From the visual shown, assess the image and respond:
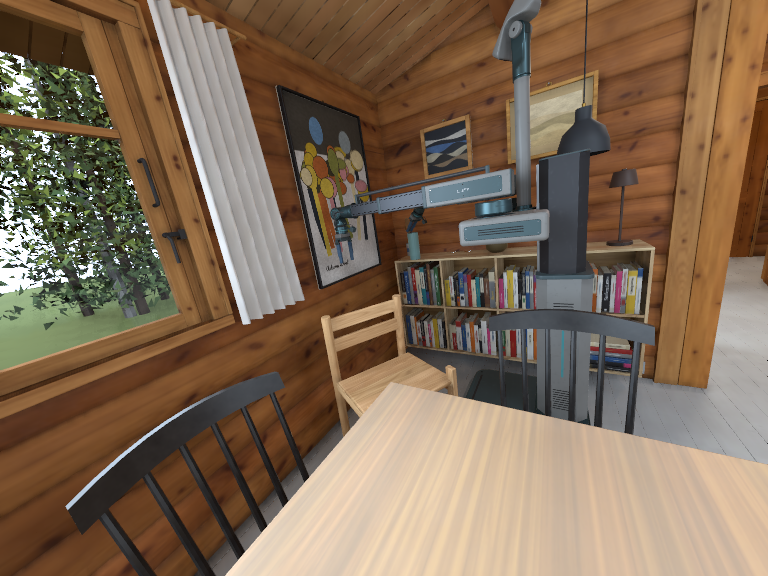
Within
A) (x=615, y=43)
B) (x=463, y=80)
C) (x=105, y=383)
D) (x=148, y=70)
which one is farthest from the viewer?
(x=463, y=80)

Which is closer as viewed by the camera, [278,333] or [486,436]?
[486,436]

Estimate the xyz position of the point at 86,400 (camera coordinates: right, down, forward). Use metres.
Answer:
(-0.862, 0.326, 0.784)

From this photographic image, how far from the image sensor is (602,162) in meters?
1.505

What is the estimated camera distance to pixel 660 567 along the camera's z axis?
322 mm

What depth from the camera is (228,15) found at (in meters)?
1.116

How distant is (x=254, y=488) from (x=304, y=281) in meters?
0.992

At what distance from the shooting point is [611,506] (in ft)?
1.279

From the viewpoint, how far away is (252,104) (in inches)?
47.59

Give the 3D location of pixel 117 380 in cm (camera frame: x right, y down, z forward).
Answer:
(-82.4, 28.6, 83.7)

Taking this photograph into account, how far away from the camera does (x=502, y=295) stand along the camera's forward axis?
5.681 feet

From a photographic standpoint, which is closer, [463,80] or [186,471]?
[186,471]

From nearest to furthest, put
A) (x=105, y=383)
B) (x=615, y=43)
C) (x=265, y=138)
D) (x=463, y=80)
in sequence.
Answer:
1. (x=105, y=383)
2. (x=265, y=138)
3. (x=615, y=43)
4. (x=463, y=80)

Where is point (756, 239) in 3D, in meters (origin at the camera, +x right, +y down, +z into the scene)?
(4.882, -0.636, 3.545)

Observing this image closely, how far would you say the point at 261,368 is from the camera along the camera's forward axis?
126.4 centimetres

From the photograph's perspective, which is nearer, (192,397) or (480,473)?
(480,473)

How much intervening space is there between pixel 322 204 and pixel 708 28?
6.365 feet

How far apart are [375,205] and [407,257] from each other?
3.031 ft

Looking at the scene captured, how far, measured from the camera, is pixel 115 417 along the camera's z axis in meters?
0.833

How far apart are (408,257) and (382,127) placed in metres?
1.025

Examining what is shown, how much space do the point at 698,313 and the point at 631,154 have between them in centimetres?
94.0

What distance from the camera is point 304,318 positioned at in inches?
57.90

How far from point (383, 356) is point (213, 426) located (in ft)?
5.301
